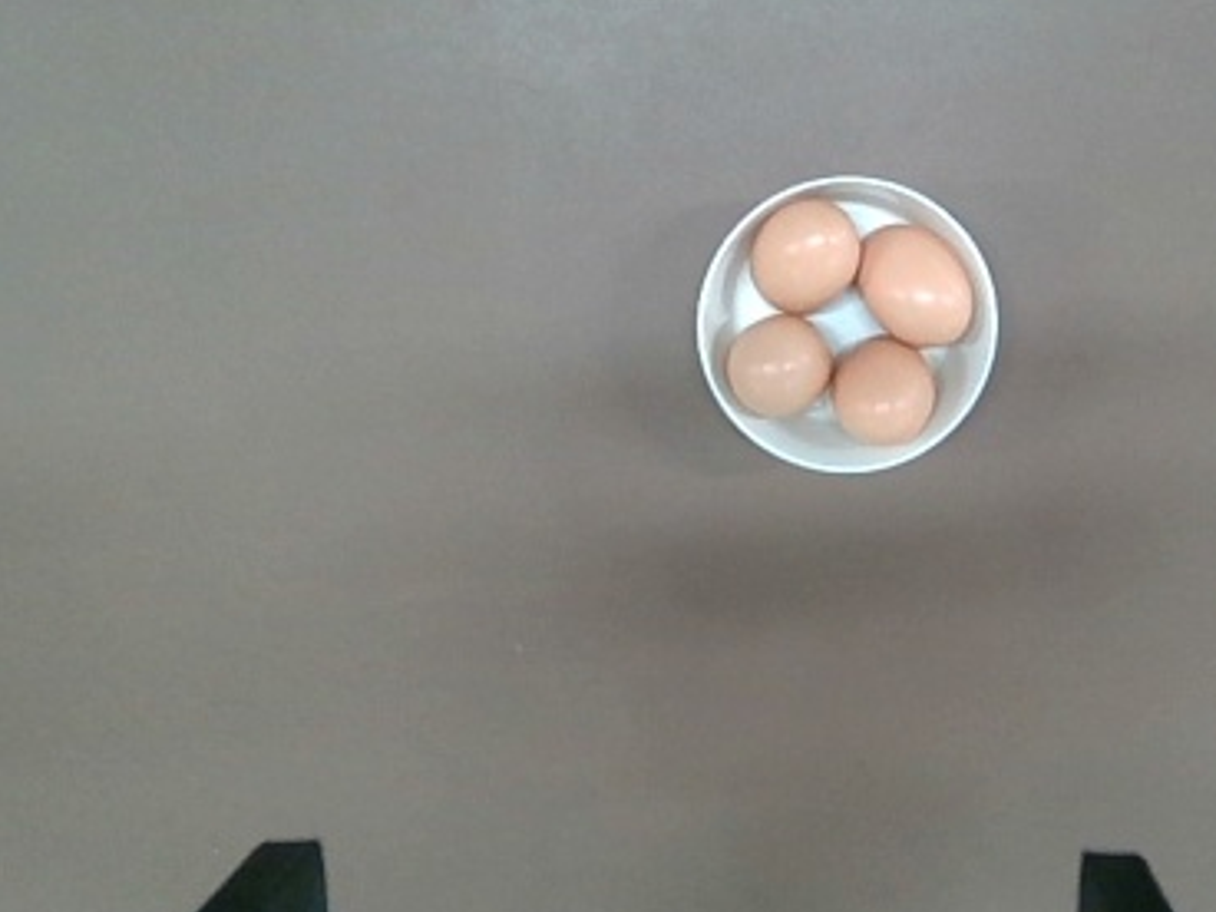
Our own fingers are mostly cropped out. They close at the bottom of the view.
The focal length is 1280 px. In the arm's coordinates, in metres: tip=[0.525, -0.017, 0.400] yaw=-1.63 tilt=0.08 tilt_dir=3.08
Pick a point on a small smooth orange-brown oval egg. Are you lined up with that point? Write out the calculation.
Small smooth orange-brown oval egg: pixel (916, 292)
Where the gripper would land: (761, 391)
Offset right in the picture ≈ 0.062 m
Offset up in the picture ≈ 0.038 m
Picture right, in the arm's axes = (cos(yaw), sin(yaw)) = (cos(-1.63), sin(-1.63)) = (-0.059, -0.998)
Picture up, in the arm's axes = (-sin(yaw), cos(yaw)) = (0.998, -0.059)
Move = offset right · picture right + offset up · picture up = 0.062 · (-0.059, -0.998) + 0.038 · (0.998, -0.059) = (0.034, -0.064) m
New position = tip + move = (0.525, -0.017) + (0.034, -0.064) = (0.559, -0.081) m
Distance to move = √(0.034² + (-0.064)²) = 0.072 m
Lined up (within 0.02 m)? 0.072 ≥ 0.02, so no
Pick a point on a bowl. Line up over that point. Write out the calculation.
Bowl: pixel (807, 441)
Where the gripper would land: (761, 391)
Offset right in the picture ≈ 0.018 m
Offset up in the picture ≈ -0.023 m
Picture right, in the arm's axes = (cos(yaw), sin(yaw)) = (cos(-1.63), sin(-1.63)) = (-0.059, -0.998)
Picture up, in the arm's axes = (-sin(yaw), cos(yaw)) = (0.998, -0.059)
Move = offset right · picture right + offset up · picture up = 0.018 · (-0.059, -0.998) + (-0.023) · (0.998, -0.059) = (-0.024, -0.017) m
New position = tip + move = (0.525, -0.017) + (-0.024, -0.017) = (0.501, -0.034) m
Distance to move = √((-0.024)² + (-0.017)²) = 0.029 m
Already lined up (within 0.02 m)? 0.029 ≥ 0.02, so no
